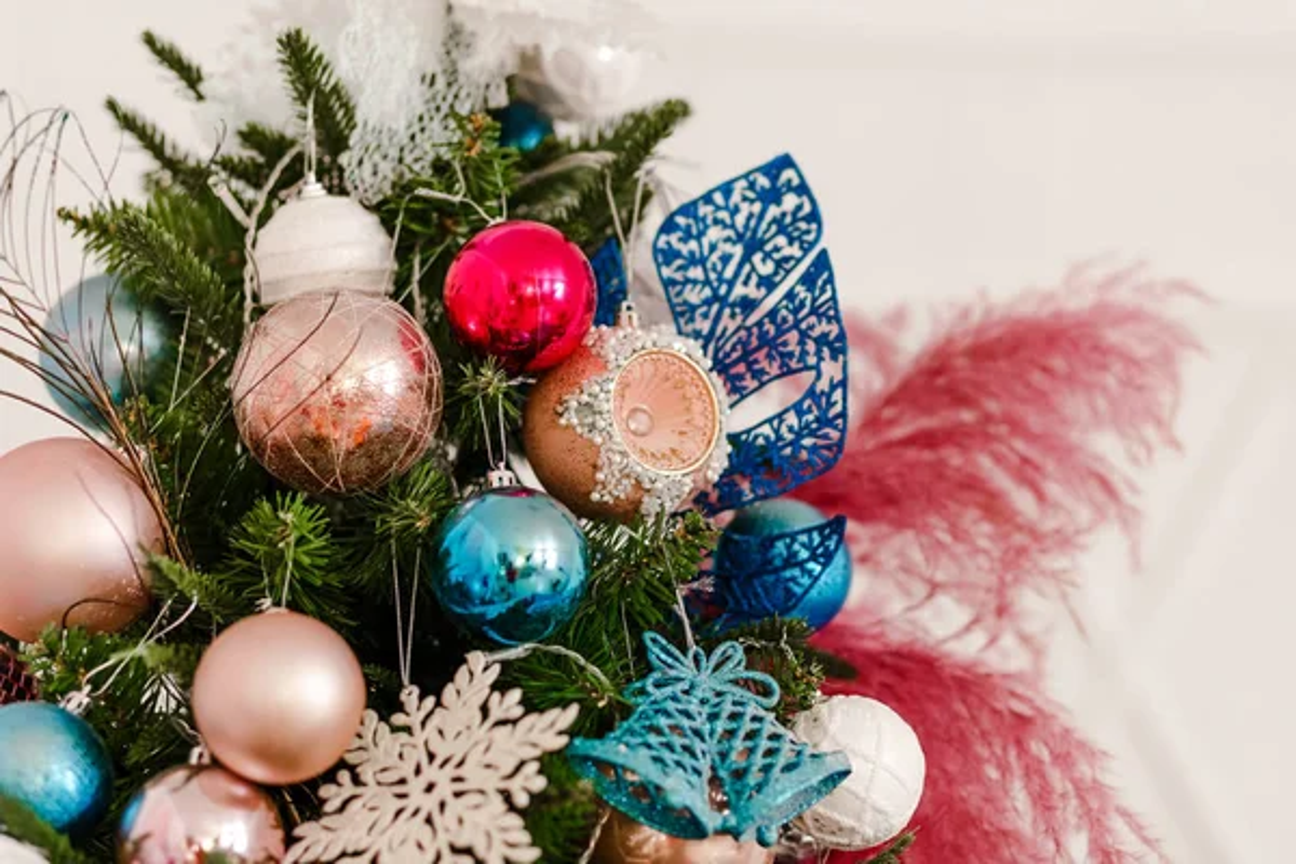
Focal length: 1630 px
The span of the white glitter ball ornament at pixel (869, 776) from edge to edge is 7.6 centimeters.
In this image, the depth of the rose gold ball ornament at pixel (338, 392) is roughly 78.2 centimeters.
The breadth of the gold round medallion ornament at pixel (627, 424) is about 10.0 centimeters.
To fit around the glittered bell ornament at pixel (707, 750), the fingers should spread 12.3 centimeters.
A grasp on the pale pink ball ornament at pixel (279, 698) requires a jaw opening of about 7.5 centimeters.
The actual distance between the gold round medallion ornament at pixel (627, 424) and the blue ball with reflection at pixel (510, 564) is close to 13.0 centimeters.
The white glitter ball ornament at pixel (869, 776) appears at a camera distance of 81.4 centimeters.
Side to side, the width of the rose gold ball ornament at pixel (338, 392) is about 10.1 centimeters.
